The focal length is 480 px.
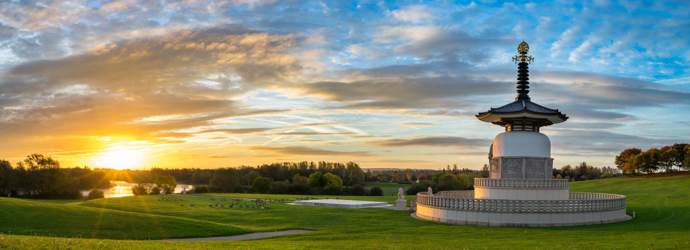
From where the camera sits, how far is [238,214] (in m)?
37.7

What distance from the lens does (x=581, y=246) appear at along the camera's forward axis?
21.5 metres

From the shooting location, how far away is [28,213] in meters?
30.9

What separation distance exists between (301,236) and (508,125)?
23.5m

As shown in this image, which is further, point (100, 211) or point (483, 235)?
point (100, 211)

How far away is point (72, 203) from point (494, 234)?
42.5 meters

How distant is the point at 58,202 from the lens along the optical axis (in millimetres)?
71125

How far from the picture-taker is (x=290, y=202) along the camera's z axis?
5384 centimetres

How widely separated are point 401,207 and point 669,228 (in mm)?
20083

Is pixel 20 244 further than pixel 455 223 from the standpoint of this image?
No

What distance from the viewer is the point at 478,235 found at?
86.9 ft

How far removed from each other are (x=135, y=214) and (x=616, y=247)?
97.3 feet

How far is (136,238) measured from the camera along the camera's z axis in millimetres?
26609

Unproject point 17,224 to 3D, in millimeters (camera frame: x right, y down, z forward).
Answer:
(-19454, 5942, 28219)

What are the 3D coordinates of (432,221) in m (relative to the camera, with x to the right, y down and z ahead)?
(6.15, 6.80, 33.28)

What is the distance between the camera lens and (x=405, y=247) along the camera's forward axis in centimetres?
2117

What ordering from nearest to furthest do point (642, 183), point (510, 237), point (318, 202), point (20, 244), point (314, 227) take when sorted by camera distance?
point (20, 244), point (510, 237), point (314, 227), point (318, 202), point (642, 183)

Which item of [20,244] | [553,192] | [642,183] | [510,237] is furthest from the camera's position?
[642,183]

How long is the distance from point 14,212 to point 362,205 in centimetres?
2814

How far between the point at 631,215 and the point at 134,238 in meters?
35.5

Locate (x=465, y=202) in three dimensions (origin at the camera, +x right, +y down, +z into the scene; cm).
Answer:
(818, 526, 3234)

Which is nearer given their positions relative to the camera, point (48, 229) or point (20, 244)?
point (20, 244)

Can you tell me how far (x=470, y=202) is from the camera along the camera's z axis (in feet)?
105
